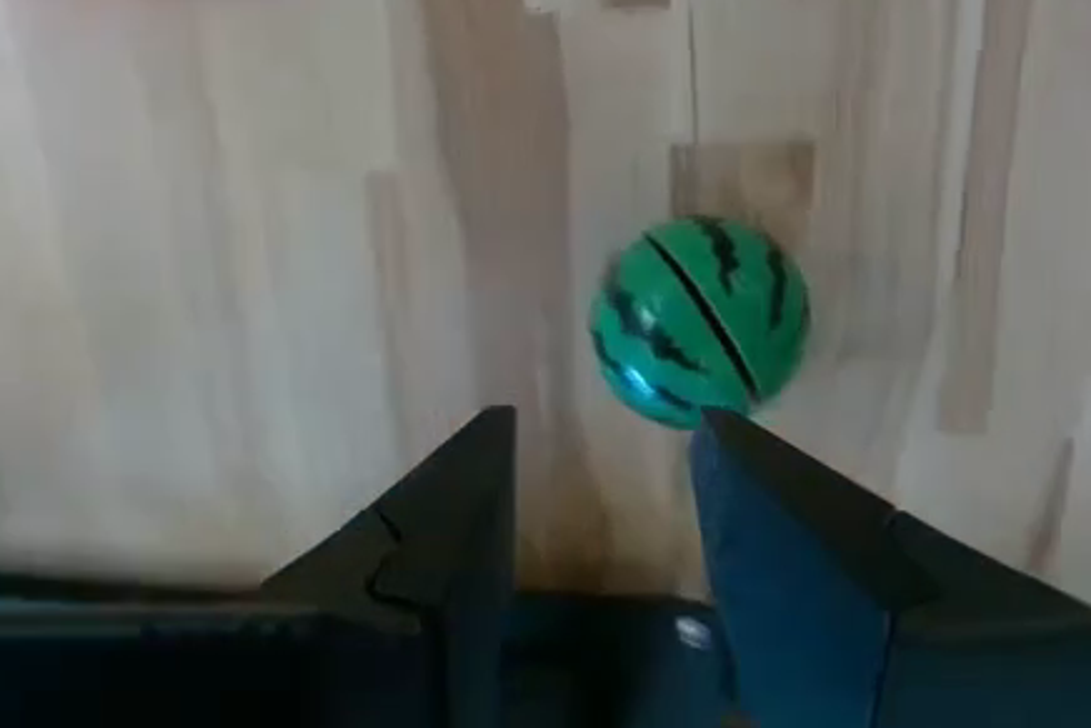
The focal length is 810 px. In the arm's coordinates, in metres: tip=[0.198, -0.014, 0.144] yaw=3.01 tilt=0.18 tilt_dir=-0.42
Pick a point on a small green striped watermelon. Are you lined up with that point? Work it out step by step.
Small green striped watermelon: pixel (704, 321)
Going straight down, the gripper lands at: (662, 250)
Offset right in the picture ≈ 0.012 m
Offset up in the picture ≈ -0.016 m
Picture right, in the arm's axes = (cos(yaw), sin(yaw)) = (cos(3.01), sin(3.01)) = (-0.991, 0.131)
Picture up, in the arm's axes = (-sin(yaw), cos(yaw)) = (-0.131, -0.991)
Move = offset right · picture right + offset up · picture up = 0.012 · (-0.991, 0.131) + (-0.016) · (-0.131, -0.991) = (-0.010, 0.017) m
Goal = tip + move = (0.198, -0.014) + (-0.010, 0.017) = (0.188, 0.003) m
Length of the move = √((-0.010)² + 0.017²) = 0.01972 m
Lined up (within 0.02 m)? 0.01972 < 0.02, so yes
